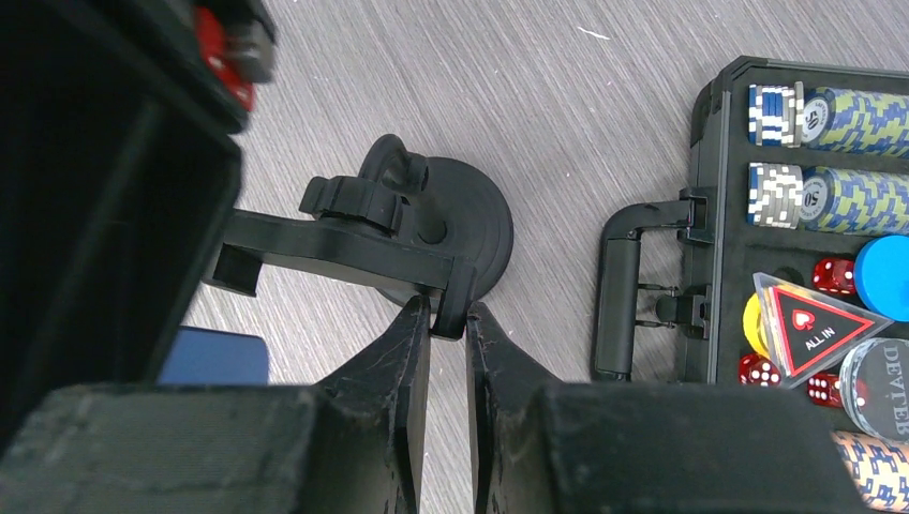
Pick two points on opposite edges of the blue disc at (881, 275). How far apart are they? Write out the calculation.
Real span ≈ 4.4 cm
Edge pixels: (881, 238), (881, 314)
Span in pixels = 314 - 238 = 76 px
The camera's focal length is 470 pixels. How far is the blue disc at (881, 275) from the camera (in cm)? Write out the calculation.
Distance from the camera = focal length × real span / span in pixels = 470 × 4.4 / 76 = 27.2 cm
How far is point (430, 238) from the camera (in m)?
0.323
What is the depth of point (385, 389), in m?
0.078
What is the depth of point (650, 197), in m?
0.338
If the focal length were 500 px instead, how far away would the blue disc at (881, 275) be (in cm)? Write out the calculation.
Distance from the camera = focal length × real span / span in pixels = 500 × 4.4 / 76 = 28.9 cm
